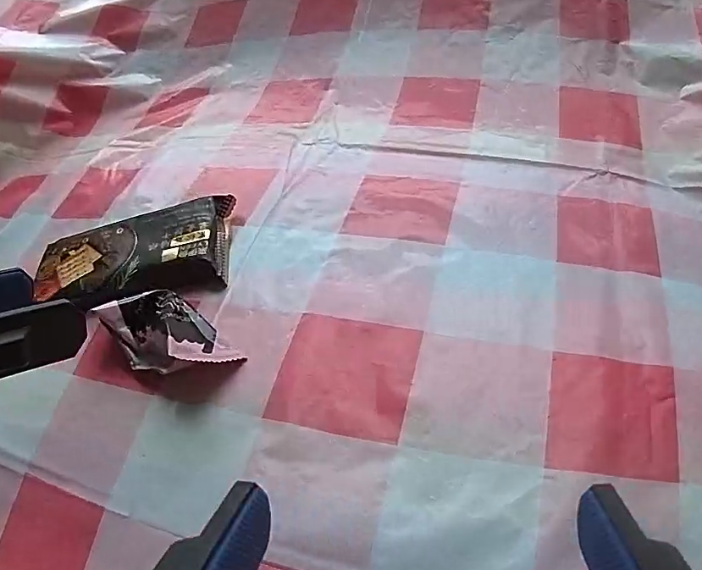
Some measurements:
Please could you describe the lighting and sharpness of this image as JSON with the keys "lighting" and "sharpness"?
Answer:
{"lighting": "soft, with glare on parts of the cloth", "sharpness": "slightly soft"}
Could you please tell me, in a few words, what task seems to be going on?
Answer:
Picking up or moving wrapped items
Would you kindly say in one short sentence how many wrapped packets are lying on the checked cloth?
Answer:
There are two wrapped packets on the cloth.
What's the straight distance from the packet at pixel 136,249 over to the spot at pixel 586,378? (Unit: centimetres) Leave out the unit.
Answer:
23.3
Which one is deeper in the image, the spot at pixel 586,378 or point 658,178?
Answer:
point 658,178
Next: point 172,251 or point 484,513, which is closer to the camera?
Answer:
point 484,513
What's the camera's distance to the packet at pixel 136,249? (Unit: centimetres) Leave out the unit.
Answer:
26.8
